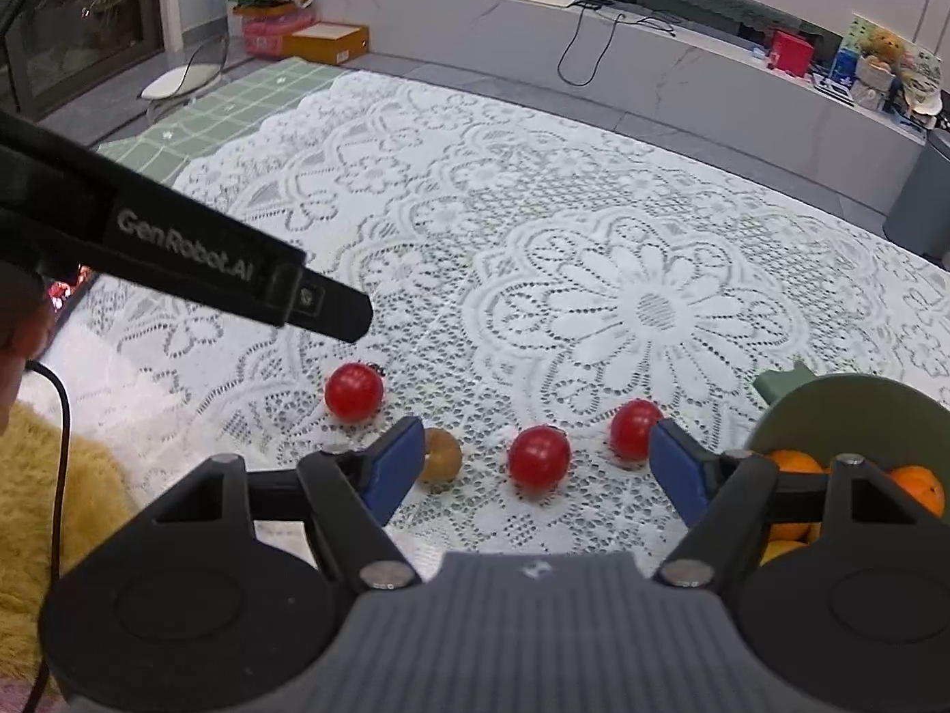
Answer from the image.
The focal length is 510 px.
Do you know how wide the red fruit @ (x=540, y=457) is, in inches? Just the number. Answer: 1.2
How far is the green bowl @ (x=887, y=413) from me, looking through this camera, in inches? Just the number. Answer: 8.8
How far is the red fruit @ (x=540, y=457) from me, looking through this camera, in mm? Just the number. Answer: 238
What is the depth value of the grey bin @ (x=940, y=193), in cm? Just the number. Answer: 117.8
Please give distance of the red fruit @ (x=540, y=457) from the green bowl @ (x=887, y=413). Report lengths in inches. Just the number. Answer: 7.4
